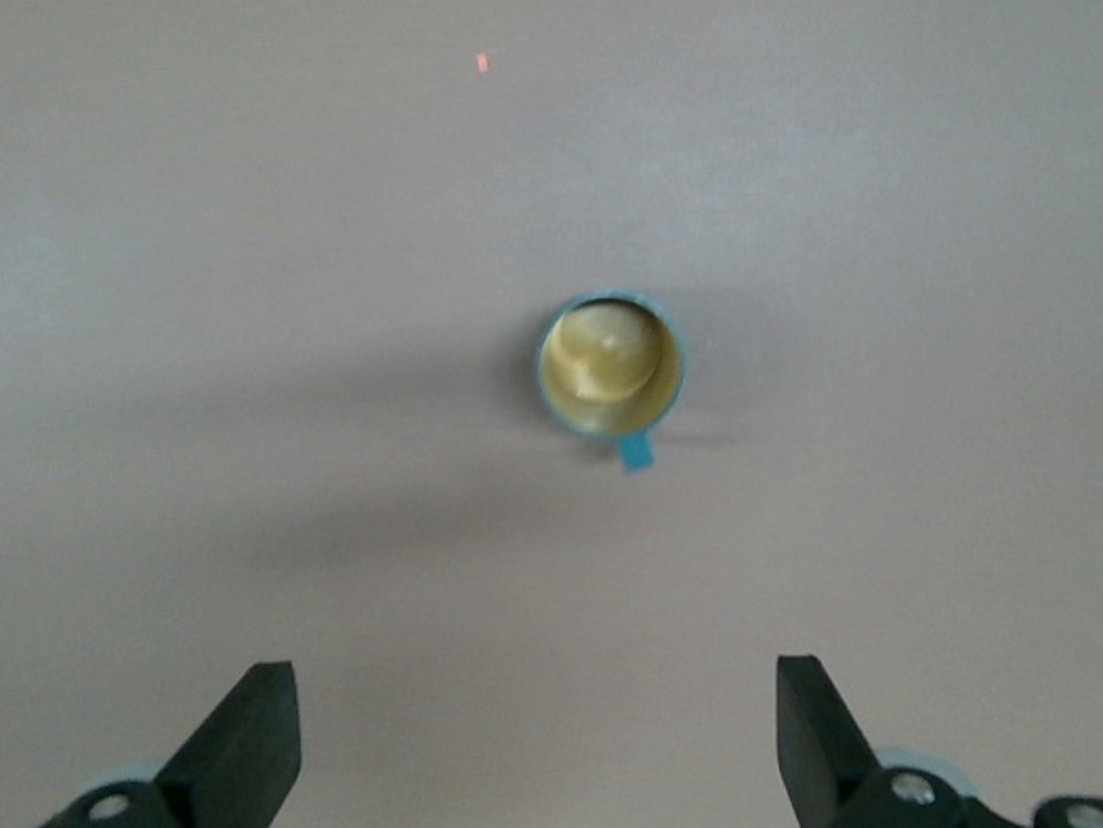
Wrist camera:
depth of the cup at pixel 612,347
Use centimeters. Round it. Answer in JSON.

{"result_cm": 54}

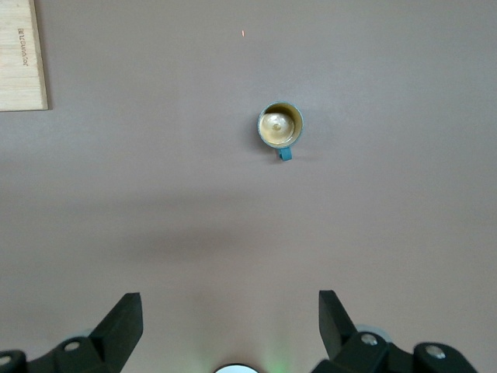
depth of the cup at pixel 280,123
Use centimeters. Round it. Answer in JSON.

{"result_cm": 63}

